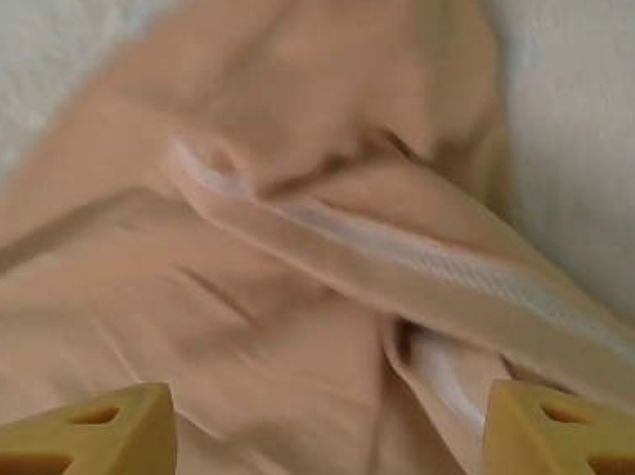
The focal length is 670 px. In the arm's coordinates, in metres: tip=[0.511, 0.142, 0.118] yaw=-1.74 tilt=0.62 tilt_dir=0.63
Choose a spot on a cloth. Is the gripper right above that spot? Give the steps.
Cloth: at (256, 221)
Going straight down, the gripper lands at: (464, 309)
Gap right in the image ≈ -0.058 m
Gap up in the image ≈ 0.017 m
Image right, in the arm's axes = (cos(yaw), sin(yaw)) = (cos(-1.74), sin(-1.74)) = (-0.168, -0.986)
Image up, in the arm's axes = (-sin(yaw), cos(yaw)) = (0.986, -0.168)
Move = gap right * image right + gap up * image up = -0.058 * (-0.168, -0.986) + 0.017 * (0.986, -0.168) = (0.027, 0.054) m
Goal = tip + move = (0.511, 0.142) + (0.027, 0.054) = (0.538, 0.196) m
Length of the move = sqrt(0.027^2 + 0.054^2) = 0.060 m
Lined up (within 0.02 m)? 0.060 >= 0.02, so no
